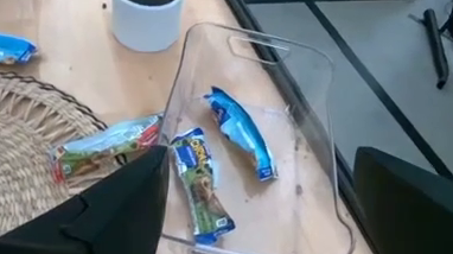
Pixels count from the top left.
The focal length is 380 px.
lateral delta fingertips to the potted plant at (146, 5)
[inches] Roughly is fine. 4 inches left or so.
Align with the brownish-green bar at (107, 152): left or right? Going by the photo, left.
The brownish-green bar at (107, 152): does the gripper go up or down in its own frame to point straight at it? Move down.
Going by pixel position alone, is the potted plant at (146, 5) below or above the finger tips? The potted plant at (146, 5) appears above the finger tips in the 2D image.
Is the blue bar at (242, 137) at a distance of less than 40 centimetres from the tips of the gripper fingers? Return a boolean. True
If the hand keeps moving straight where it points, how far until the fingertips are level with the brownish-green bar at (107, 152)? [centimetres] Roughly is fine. Around 24 centimetres to go.
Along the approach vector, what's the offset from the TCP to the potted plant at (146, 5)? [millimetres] About 404 millimetres along the axis.
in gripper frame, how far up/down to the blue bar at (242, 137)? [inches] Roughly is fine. It's 5 inches down.
